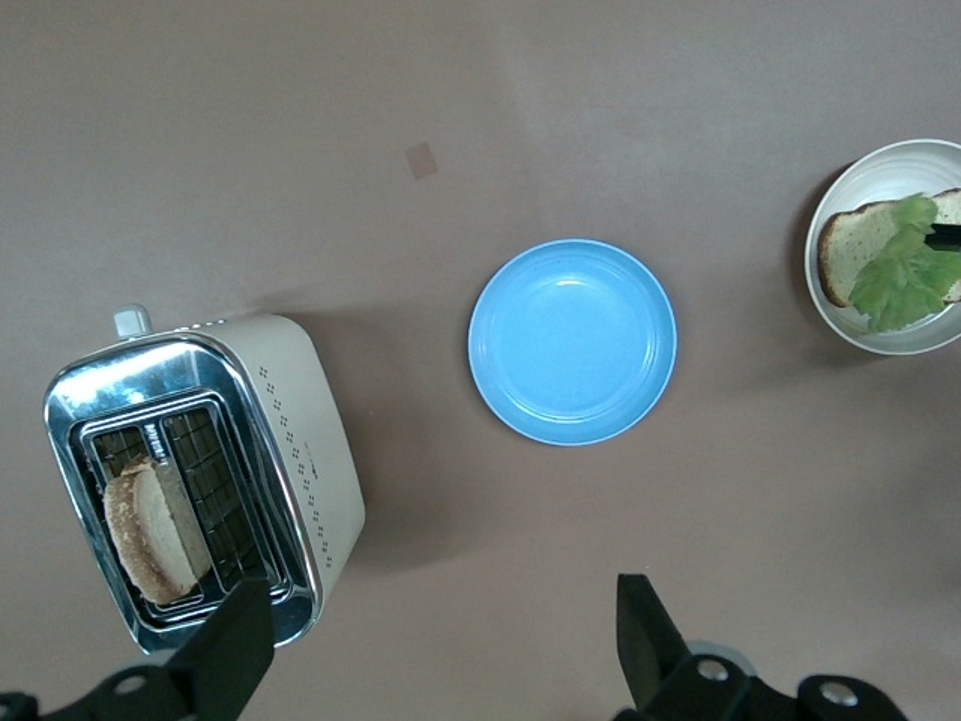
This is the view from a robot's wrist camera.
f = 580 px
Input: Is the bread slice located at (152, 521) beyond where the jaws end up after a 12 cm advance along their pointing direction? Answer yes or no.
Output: Yes.
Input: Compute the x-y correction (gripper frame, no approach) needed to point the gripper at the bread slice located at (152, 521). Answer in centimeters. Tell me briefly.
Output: It's 21.3 cm left and 6.1 cm down.
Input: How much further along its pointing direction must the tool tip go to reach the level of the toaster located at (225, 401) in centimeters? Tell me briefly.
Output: It's 24.1 cm.
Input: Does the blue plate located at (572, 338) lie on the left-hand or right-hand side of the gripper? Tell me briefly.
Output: Right, that's it.
